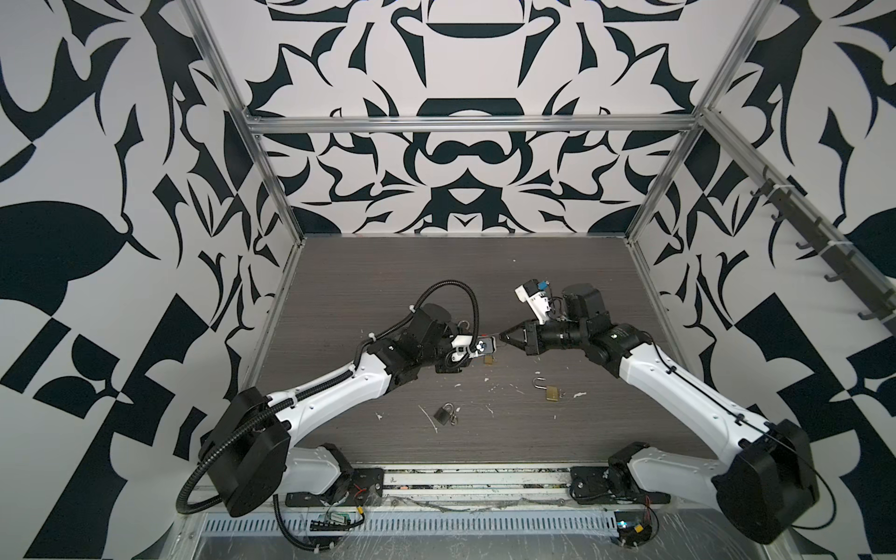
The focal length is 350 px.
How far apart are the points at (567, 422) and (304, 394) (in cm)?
64.8
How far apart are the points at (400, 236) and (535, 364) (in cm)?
63.9
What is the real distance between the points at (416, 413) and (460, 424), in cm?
10.9
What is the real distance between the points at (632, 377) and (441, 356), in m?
0.334
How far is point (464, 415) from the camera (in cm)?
85.9
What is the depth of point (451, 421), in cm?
84.8
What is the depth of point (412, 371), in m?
0.612
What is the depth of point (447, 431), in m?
0.835
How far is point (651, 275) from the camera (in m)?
1.205
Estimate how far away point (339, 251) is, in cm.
126.9
